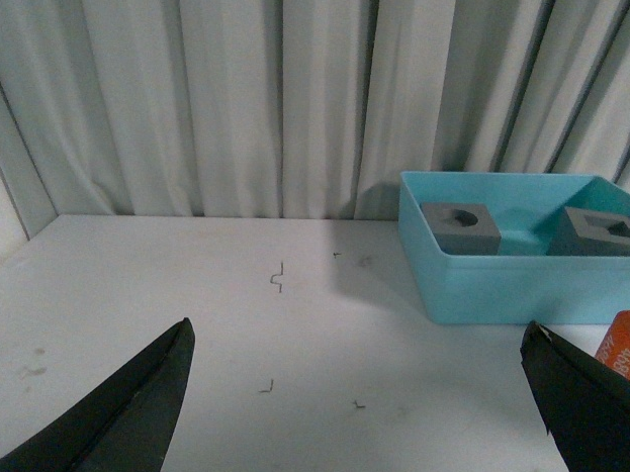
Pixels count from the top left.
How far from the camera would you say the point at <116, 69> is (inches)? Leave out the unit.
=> 21.3
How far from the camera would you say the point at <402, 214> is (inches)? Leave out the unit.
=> 23.6
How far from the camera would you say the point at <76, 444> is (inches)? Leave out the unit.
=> 2.4
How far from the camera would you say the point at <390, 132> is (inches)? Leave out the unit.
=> 23.0
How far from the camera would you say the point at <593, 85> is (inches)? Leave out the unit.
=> 22.6
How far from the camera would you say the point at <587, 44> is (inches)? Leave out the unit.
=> 20.8
